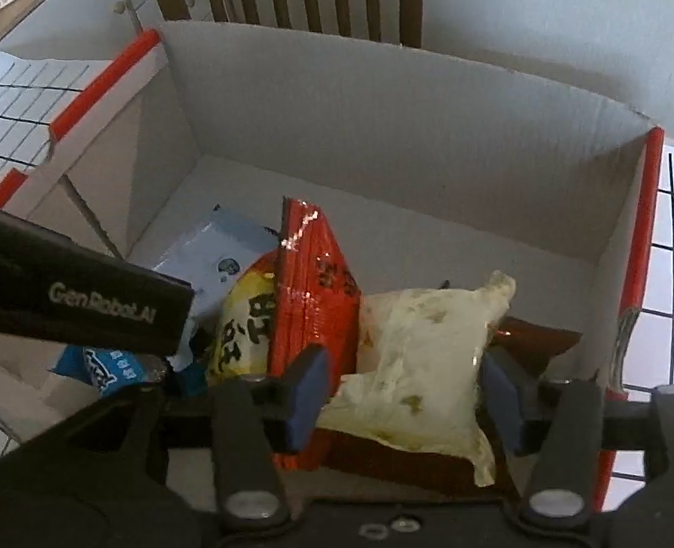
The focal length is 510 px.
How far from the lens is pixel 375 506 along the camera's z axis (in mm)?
60

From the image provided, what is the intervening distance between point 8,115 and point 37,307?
1.593 ft

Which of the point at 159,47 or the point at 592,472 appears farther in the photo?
the point at 159,47

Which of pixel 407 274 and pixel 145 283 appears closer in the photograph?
pixel 145 283

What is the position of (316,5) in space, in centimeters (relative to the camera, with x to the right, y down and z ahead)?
(-4.6, -45.6, 79.8)

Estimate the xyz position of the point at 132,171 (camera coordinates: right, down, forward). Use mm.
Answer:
(-125, -59, 290)

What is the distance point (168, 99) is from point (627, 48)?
3.053 ft

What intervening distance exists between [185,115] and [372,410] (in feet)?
0.787

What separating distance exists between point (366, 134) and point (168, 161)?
0.136 meters

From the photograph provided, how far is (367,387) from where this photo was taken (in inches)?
6.44

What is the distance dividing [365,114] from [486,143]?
0.209 ft

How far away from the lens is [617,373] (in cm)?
13.3

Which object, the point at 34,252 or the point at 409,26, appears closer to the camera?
the point at 34,252

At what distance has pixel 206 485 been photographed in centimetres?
22.4

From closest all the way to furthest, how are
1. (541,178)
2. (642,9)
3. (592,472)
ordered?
1. (592,472)
2. (541,178)
3. (642,9)

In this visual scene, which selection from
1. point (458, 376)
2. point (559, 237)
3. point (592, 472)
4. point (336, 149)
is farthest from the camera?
point (336, 149)

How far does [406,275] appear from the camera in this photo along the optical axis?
0.275m

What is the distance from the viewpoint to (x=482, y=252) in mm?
274

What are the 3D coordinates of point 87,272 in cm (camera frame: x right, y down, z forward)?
(-4.9, 0.0, 9.2)

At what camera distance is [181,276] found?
251mm

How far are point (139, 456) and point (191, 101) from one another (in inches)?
10.80

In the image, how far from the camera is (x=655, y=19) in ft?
2.472

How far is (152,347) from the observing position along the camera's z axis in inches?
4.50
